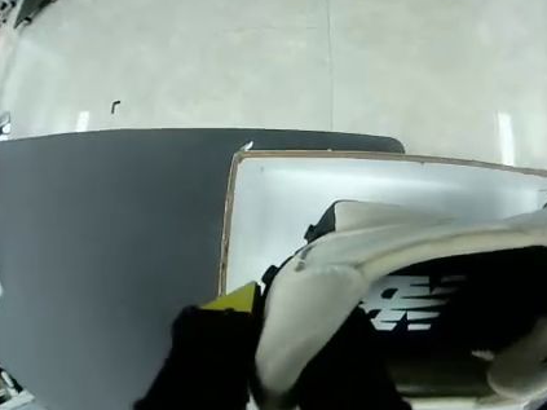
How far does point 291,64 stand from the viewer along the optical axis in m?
1.065

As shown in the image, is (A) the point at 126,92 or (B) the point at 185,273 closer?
(B) the point at 185,273

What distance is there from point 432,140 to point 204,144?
1.038 m

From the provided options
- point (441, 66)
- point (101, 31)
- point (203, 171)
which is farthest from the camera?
point (101, 31)

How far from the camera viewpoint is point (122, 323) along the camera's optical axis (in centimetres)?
31.6

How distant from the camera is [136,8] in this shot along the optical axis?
1.197m

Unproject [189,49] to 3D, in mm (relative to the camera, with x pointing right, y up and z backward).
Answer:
(-415, 757, -1136)

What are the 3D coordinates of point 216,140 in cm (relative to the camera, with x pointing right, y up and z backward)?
(-6.4, 7.2, -29.4)

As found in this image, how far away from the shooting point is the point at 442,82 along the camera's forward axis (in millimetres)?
965

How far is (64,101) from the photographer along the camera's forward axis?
1276mm

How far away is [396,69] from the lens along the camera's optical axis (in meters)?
0.996

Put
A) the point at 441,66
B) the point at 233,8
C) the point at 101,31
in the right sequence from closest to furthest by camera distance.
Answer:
the point at 441,66, the point at 233,8, the point at 101,31

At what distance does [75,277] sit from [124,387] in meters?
0.197

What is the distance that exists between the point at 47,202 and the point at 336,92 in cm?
105.9

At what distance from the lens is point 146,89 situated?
1.170m

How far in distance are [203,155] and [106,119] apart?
1287 mm

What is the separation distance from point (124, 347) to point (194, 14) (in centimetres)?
147.3

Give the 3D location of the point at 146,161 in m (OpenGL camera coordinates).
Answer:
(-0.156, 0.052, -0.306)

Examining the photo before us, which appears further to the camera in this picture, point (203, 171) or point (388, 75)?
point (388, 75)

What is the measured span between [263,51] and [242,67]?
4.87 inches

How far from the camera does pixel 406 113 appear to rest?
998 mm

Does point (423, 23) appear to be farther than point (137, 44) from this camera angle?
No

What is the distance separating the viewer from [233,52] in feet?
3.618
